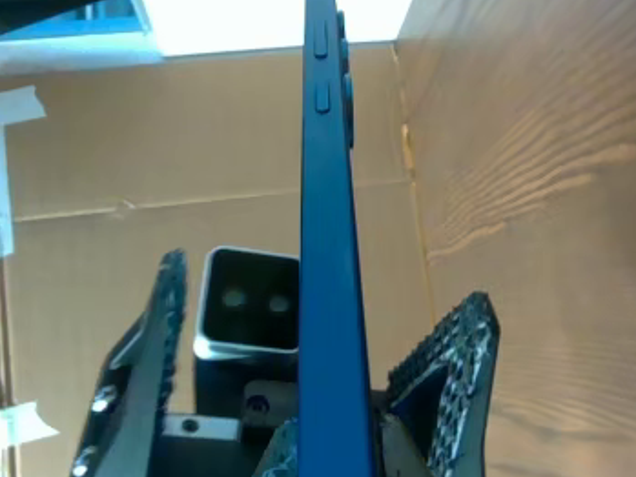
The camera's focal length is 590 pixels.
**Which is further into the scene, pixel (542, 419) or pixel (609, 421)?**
Pixel (542, 419)

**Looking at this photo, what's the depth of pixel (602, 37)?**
15.1 inches

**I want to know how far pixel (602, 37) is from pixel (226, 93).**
22.8 inches

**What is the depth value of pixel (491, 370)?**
5.5 inches

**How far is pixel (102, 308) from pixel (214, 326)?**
25.5 inches

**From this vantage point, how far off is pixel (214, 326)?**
8.4 inches

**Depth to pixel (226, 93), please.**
33.9 inches

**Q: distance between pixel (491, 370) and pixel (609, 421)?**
13.1 inches

